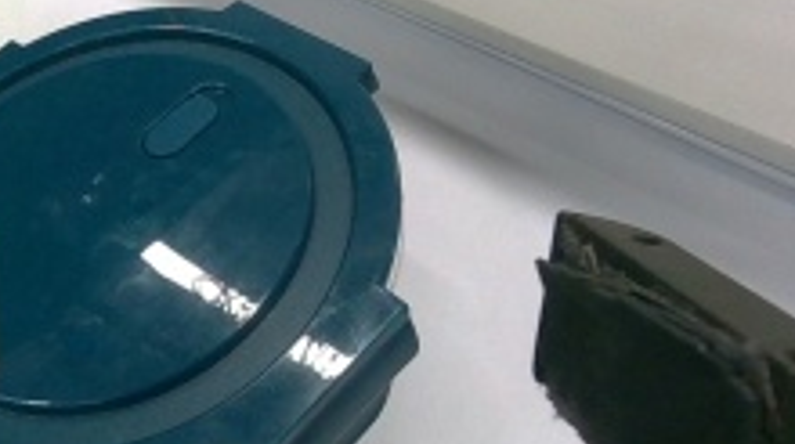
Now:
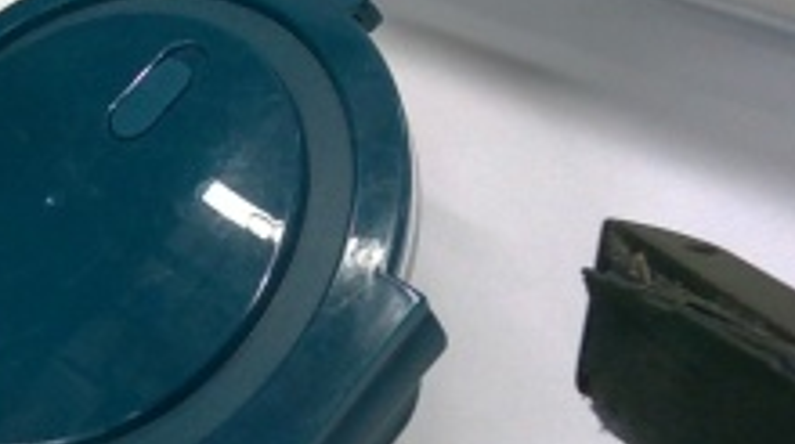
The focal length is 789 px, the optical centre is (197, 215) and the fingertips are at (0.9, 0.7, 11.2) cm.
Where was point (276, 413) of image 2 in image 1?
[278, 388]
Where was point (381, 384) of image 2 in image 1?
[367, 373]
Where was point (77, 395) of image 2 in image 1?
[103, 363]
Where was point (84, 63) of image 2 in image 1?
[122, 89]
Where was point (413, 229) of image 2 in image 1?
[399, 254]
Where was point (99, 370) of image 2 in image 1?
[123, 344]
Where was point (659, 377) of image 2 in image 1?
[603, 363]
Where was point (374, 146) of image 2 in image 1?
[371, 185]
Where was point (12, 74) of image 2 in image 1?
[53, 91]
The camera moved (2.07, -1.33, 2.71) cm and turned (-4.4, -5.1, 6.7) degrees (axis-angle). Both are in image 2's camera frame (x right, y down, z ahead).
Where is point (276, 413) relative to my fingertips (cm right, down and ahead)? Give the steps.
Same point in image 1: (278, 388)
Lens distortion: small
Corrected for the turn = (278, 388) rotated by (4.4, 5.1, -6.7) degrees = (364, 313)
Parallax in y = 313 - 413 = -100 px
Pixels from centre = 313 - 215 = 98 px
Depth = (focal length × move down - pixels from centre × move ahead) / parallax = (789 × (-1.33) - 98 × 2.71) / (-100) = (-1049.37 - 265.58) / (-100) = -1314.95 / (-100) = 13.1 cm
Right of the camera = (x - centre x) × depth / focal length = (276 - 197) × 13.1 / 789 = 1.3 cm
Down from the camera = (y - centre y) × depth / focal length = (413 - 215) × 13.1 / 789 = 3.3 cm
Offset = (right, down, depth) - fingertips = (1.3, 3.3, 13.1) - (0.9, 0.7, 11.2) = (0.4, 2.6, 1.9) cm
Between the fingers? no
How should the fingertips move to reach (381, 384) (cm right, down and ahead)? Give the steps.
Same point in image 1: (367, 373)
Lens distortion: small
Corrected for the turn = (367, 373) rotated by (4.4, 5.1, -6.7) degrees = (454, 289)
Parallax in y = 289 - 384 = -95 px
Pixels from centre = 289 - 215 = 74 px
Depth = (focal length × move down - pixels from centre × move ahead) / parallax = (789 × (-1.33) - 74 × 2.71) / (-95) = (-1049.37 - 200.54) / (-95) = -1249.91 / (-95) = 13.2 cm
Right of the camera = (x - centre x) × depth / focal length = (381 - 197) × 13.2 / 789 = 3.1 cm
Down from the camera = (y - centre y) × depth / focal length = (384 - 215) × 13.2 / 789 = 2.8 cm
Offset = (right, down, depth) - fingertips = (3.1, 2.8, 13.2) - (0.9, 0.7, 11.2) = (2.2, 2.1, 2.0) cm
Between the fingers? no
